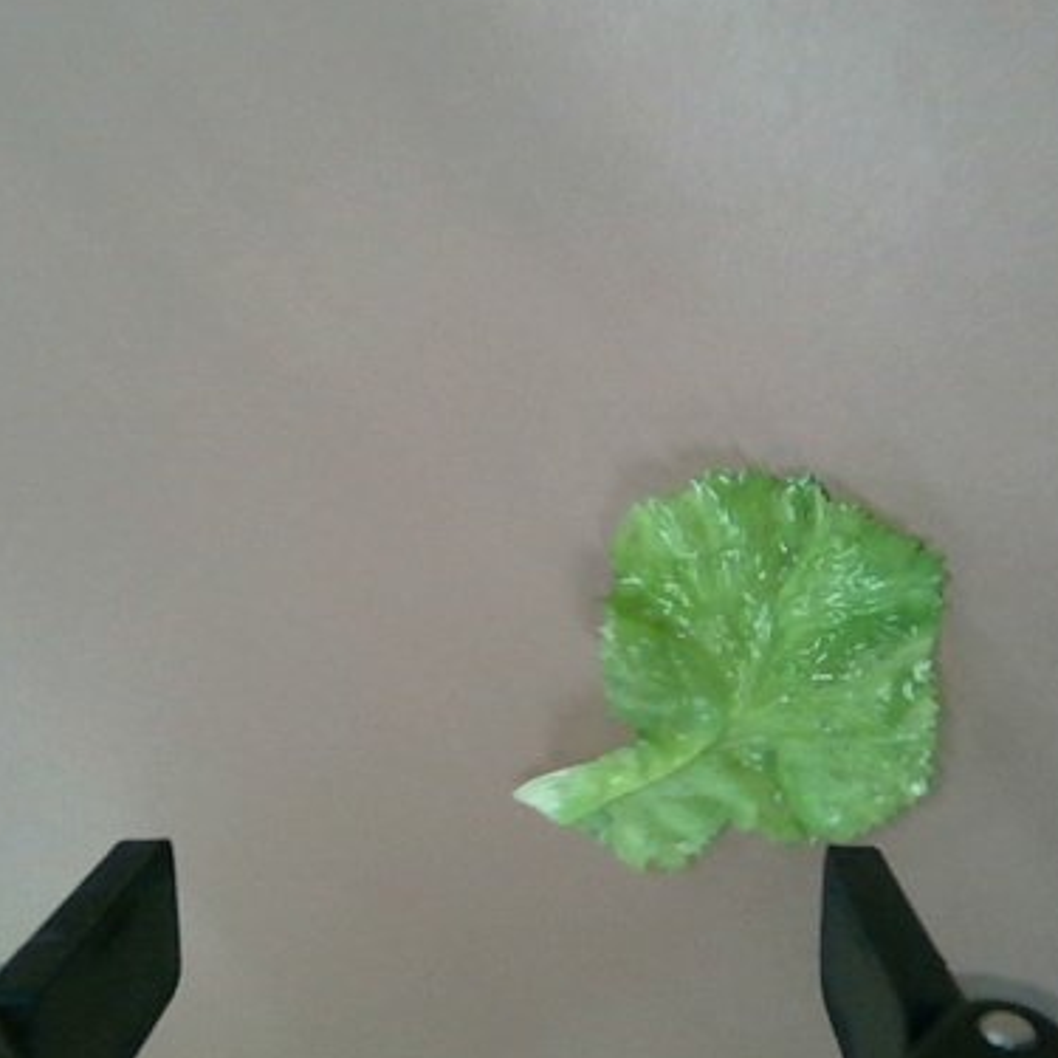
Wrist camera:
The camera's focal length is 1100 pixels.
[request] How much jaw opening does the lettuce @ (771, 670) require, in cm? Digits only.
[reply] 11.5
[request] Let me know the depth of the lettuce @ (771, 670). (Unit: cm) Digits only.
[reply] 36.4
